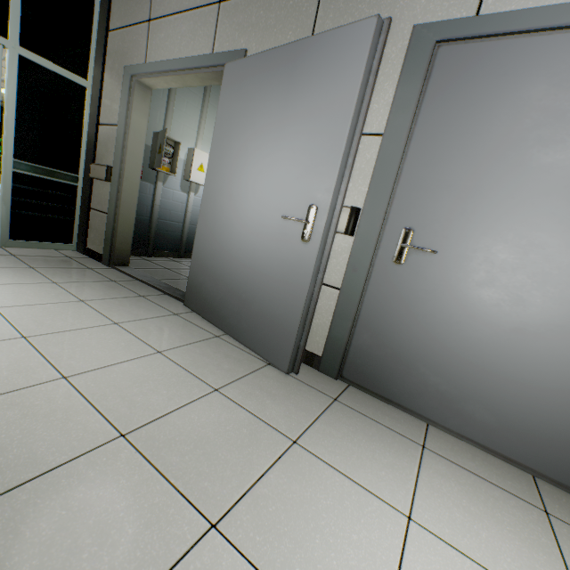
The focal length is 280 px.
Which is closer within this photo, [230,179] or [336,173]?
[336,173]

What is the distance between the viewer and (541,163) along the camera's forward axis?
1.37 meters

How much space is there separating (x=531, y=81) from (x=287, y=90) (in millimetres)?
1287

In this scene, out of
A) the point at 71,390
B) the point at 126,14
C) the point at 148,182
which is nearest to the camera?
the point at 71,390

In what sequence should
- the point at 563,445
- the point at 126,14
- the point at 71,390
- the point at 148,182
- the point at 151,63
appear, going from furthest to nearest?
the point at 148,182 → the point at 126,14 → the point at 151,63 → the point at 563,445 → the point at 71,390

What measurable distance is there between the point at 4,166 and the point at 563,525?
5.04 meters

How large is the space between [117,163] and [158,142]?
95cm

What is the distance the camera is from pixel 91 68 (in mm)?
3369

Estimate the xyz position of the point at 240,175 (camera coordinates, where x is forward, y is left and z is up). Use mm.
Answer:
(2115, 327, 810)

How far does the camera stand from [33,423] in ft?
3.50

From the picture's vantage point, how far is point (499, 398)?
1.50 m

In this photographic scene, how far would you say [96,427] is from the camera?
1.12 meters

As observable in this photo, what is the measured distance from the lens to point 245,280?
6.80 ft

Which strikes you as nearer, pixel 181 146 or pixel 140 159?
pixel 140 159

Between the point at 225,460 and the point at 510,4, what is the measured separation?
2.50 m

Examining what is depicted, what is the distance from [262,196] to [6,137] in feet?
10.0

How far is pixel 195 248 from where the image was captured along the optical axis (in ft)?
8.21

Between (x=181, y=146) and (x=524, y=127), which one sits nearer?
(x=524, y=127)

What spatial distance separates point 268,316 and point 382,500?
44.7 inches

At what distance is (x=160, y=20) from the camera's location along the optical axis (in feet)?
9.13

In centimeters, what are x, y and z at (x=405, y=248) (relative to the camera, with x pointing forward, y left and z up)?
(169, -72, 21)

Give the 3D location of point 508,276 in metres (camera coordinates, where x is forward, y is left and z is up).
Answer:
(1.46, -1.14, 0.04)

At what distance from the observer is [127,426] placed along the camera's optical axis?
116 cm
